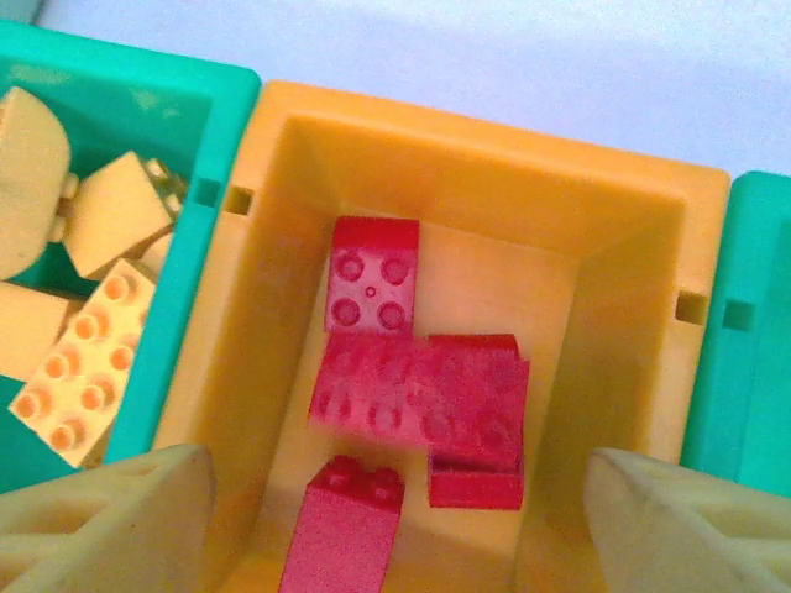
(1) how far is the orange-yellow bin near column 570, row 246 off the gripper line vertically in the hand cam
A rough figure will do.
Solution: 10 mm up
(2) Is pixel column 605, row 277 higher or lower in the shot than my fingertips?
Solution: Higher
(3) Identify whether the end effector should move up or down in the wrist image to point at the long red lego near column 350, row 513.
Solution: Down
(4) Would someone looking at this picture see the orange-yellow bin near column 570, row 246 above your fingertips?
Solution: Yes
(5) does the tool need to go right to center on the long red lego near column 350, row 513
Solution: No
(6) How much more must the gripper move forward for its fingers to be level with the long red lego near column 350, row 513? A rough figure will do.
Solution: 37 mm
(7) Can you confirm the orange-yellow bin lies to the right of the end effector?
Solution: Yes
